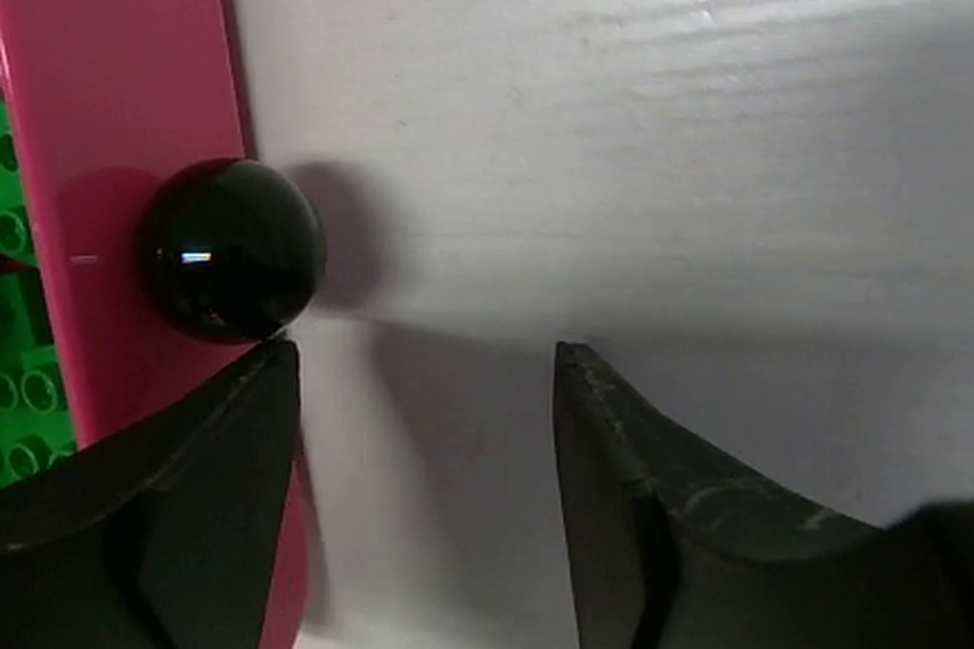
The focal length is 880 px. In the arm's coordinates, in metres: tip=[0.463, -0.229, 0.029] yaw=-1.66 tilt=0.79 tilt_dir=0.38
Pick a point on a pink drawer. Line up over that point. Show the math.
Pink drawer: at (93, 52)
Where the gripper would land: (455, 341)
Offset right in the picture ~ -0.037 m
Offset up in the picture ~ 0.050 m
Picture right, in the arm's axes = (cos(yaw), sin(yaw)) = (cos(-1.66), sin(-1.66)) = (-0.089, -0.996)
Picture up, in the arm's axes = (-sin(yaw), cos(yaw)) = (0.996, -0.089)
Move = offset right * picture right + offset up * picture up = -0.037 * (-0.089, -0.996) + 0.050 * (0.996, -0.089) = (0.053, 0.032) m
Goal = tip + move = (0.463, -0.229) + (0.053, 0.032) = (0.516, -0.197) m
Length of the move = sqrt(0.053**2 + 0.032**2) = 0.062 m
Lined up already (within 0.02 m)? 0.062 >= 0.02, so no
